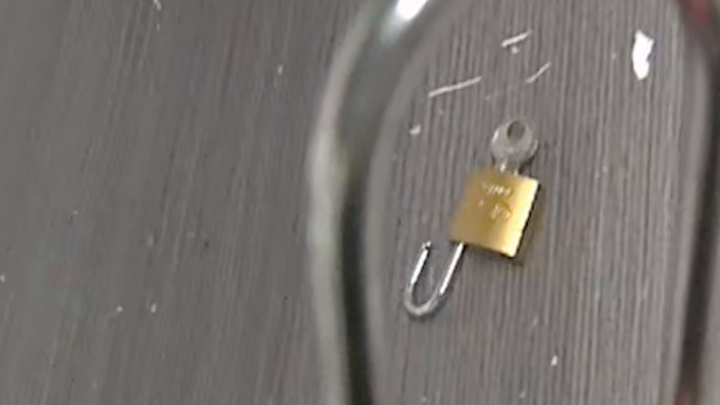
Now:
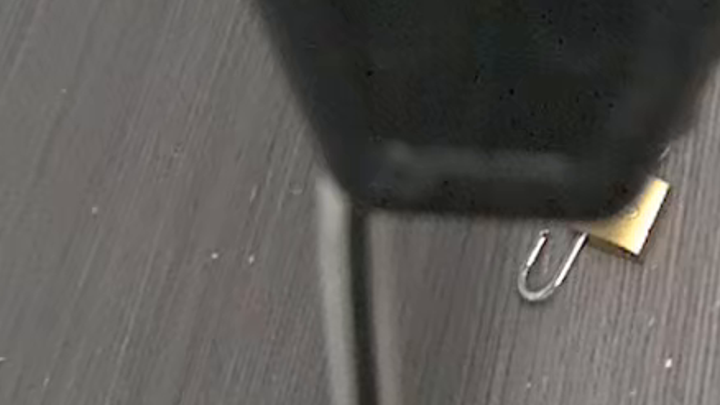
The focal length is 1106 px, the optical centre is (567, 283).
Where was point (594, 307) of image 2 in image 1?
[478, 313]
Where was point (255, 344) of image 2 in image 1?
[164, 392]
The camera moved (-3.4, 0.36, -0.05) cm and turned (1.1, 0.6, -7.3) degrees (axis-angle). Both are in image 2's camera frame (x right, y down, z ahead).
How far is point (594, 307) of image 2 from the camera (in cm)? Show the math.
In image 1: (478, 313)
Lens distortion: small
Without the rotation = (478, 313) rotated by (-1.1, -0.6, 7.3) degrees = (462, 322)
Shift in x = 462 − 594 = -132 px
Pixels from centre = 462 − 567 = -105 px
Depth = (focal length × move right − pixels from centre × move ahead) / shift = (1106 × (-3.4) − (-105) × (-0.05)) / (-132) = (-3760.4 − 5.25) / (-132) = -3765.65 / (-132) = 28.5 cm
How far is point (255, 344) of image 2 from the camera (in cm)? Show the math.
In image 1: (164, 392)
Lens distortion: small
Without the rotation = (164, 392) rotated by (-1.1, -0.6, 7.3) degrees = (138, 361)
Shift in x = 138 − 255 = -117 px
Pixels from centre = 138 − 567 = -429 px
Depth = (focal length × move right − pixels from centre × move ahead) / shift = (1106 × (-3.4) − (-429) × (-0.05)) / (-117) = (-3760.4 − 21.45) / (-117) = -3781.85 / (-117) = 32.3 cm
